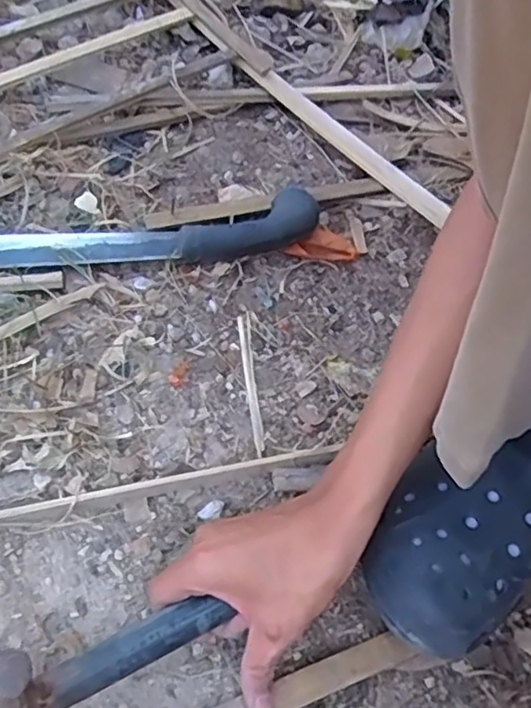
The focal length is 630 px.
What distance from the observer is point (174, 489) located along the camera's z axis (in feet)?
1.548

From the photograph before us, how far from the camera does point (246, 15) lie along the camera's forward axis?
2.676 ft

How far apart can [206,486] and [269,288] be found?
0.670ft

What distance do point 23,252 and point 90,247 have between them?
2.38 inches

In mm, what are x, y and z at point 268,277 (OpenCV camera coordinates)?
(1, -72, 600)

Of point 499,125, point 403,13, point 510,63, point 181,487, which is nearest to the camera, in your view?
point 510,63

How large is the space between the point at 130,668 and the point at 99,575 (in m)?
0.077

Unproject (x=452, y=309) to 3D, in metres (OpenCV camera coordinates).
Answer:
(0.120, -0.029, 0.421)

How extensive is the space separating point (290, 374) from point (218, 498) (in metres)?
0.129

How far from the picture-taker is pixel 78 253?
0.559 meters

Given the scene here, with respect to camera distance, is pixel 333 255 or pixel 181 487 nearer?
pixel 181 487

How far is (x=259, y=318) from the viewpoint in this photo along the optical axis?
0.577 meters

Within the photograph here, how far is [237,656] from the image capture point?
0.433m

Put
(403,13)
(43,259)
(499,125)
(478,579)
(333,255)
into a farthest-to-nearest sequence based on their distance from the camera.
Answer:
(403,13) → (333,255) → (43,259) → (478,579) → (499,125)

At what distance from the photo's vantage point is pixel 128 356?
1.732 feet

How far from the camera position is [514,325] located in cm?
26.1

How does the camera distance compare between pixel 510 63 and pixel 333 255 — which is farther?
pixel 333 255

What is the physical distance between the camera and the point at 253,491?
49.8cm

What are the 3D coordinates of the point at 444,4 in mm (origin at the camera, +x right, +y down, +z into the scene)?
(234, -465, 861)

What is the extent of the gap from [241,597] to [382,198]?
439 millimetres

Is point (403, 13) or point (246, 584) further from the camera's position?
point (403, 13)

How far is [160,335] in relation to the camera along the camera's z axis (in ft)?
1.790

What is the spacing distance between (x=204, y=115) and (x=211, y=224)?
0.182 m
